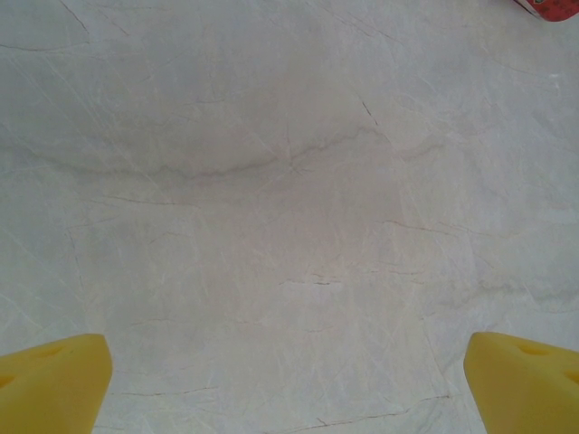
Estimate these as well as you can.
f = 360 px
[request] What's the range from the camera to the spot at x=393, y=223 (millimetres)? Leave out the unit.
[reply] 231
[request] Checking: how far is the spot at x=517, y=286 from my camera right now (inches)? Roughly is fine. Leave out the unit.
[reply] 11
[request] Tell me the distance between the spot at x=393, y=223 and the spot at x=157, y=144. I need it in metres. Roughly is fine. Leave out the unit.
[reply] 0.15
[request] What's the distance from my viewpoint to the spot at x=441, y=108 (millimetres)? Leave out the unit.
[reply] 258
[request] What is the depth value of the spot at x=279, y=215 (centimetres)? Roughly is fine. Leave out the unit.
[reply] 20
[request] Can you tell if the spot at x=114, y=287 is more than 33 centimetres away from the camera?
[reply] Nope
